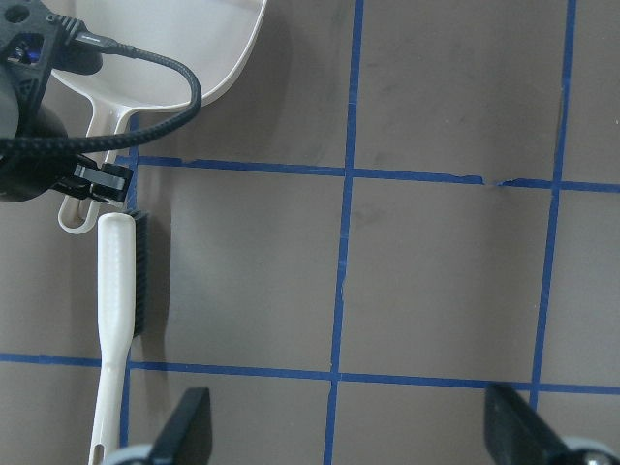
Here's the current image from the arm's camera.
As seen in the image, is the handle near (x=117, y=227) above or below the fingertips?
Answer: In the image, the handle near (x=117, y=227) is above the fingertips.
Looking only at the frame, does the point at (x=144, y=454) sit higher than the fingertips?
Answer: No.
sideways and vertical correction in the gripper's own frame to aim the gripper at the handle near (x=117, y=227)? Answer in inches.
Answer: You'd move 8.3 inches to the left and 1.4 inches up.
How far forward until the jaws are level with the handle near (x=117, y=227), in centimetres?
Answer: The handle near (x=117, y=227): 30.2 centimetres.
